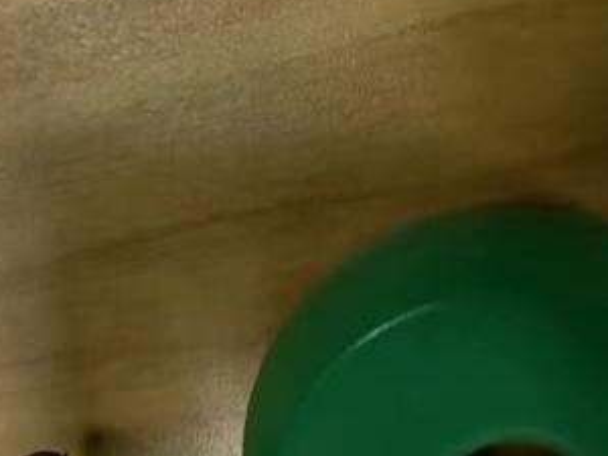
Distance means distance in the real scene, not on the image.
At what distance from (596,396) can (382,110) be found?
0.038 meters

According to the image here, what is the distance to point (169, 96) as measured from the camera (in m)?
0.090

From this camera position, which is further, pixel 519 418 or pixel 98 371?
pixel 98 371

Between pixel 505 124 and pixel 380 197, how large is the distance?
0.016 meters

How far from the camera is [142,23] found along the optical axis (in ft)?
0.287

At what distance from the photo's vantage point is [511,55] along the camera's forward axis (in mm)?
83

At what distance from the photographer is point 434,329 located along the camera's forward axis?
74 mm

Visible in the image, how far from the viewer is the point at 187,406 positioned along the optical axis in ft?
0.333

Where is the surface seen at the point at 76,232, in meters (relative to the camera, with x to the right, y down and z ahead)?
(-0.025, 0.000, 0.096)

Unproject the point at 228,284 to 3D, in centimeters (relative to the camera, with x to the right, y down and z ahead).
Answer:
(-0.9, 0.7, 9.6)

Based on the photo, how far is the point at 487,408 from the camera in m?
0.076

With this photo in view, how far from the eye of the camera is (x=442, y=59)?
85 millimetres

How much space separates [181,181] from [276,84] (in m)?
0.016

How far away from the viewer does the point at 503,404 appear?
0.075 m

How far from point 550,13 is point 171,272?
5.2 centimetres

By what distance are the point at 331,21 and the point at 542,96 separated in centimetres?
2.4

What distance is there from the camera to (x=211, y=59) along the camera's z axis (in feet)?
0.288

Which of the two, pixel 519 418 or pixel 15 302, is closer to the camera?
pixel 519 418

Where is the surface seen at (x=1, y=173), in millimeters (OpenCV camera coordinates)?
(-33, -6, 95)

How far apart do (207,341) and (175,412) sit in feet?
0.035
